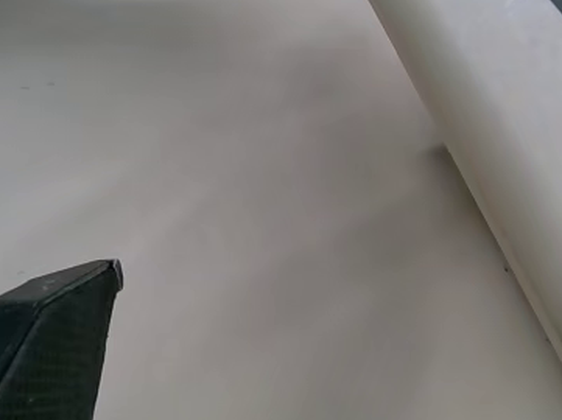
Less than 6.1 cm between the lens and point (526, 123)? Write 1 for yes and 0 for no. 0
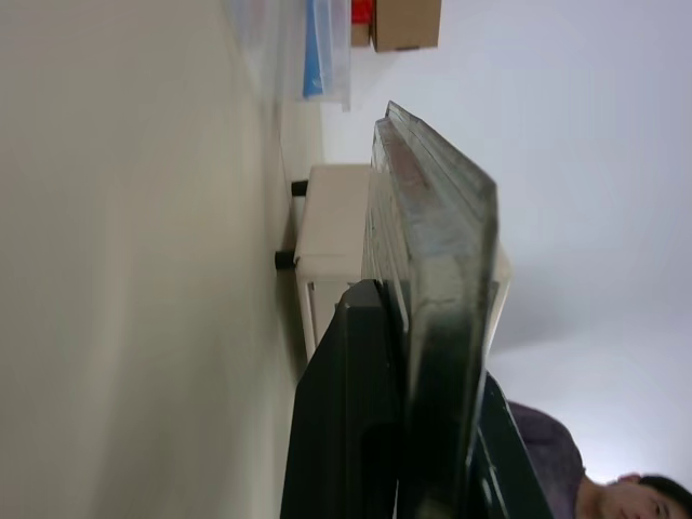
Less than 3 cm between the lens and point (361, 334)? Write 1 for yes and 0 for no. 0
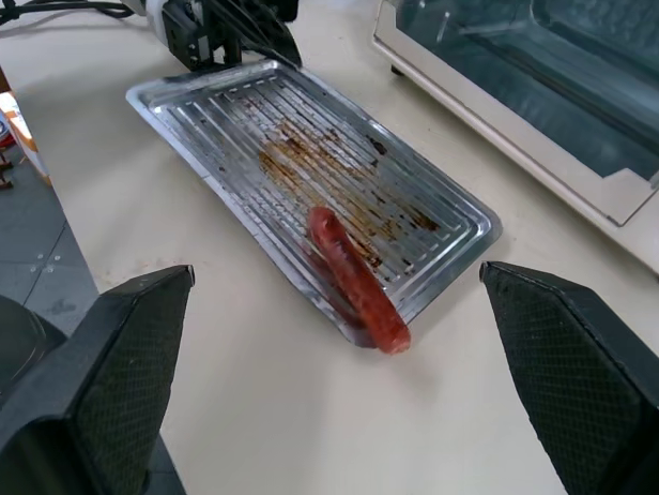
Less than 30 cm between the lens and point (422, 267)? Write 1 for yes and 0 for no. 1
